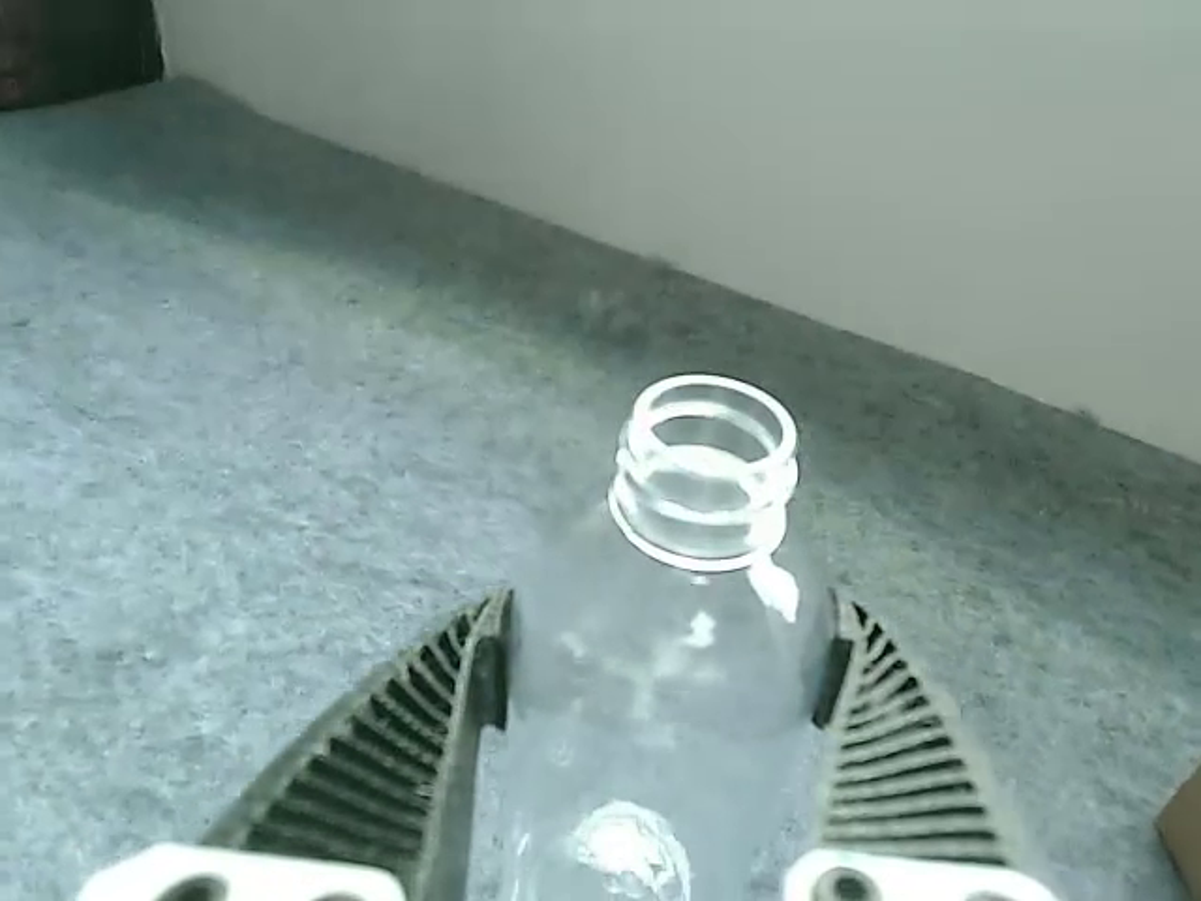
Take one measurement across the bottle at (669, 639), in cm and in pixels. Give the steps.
Actual span: about 4.2 cm
Edge pixels: (512, 634), (825, 645)
Span in the image = sqrt((825 - 512)^2 + (645 - 634)^2) = 313 px
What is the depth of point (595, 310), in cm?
46.6
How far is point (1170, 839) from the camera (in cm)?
24.4
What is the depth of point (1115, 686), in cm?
29.7
